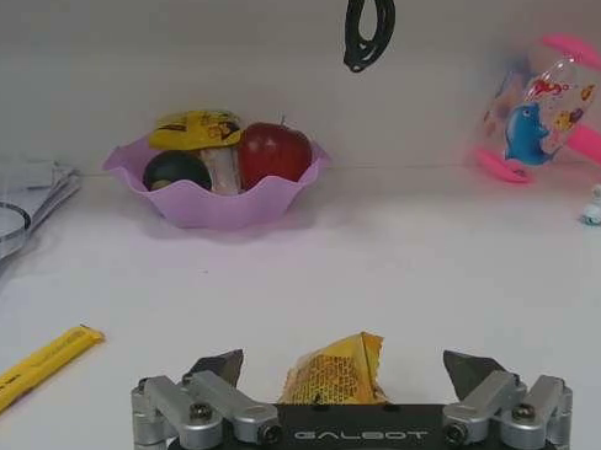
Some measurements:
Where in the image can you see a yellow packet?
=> (336, 373)
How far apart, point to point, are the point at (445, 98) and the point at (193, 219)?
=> about 367 millimetres
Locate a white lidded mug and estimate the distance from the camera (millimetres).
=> no white lidded mug in view
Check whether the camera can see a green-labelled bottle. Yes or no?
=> no
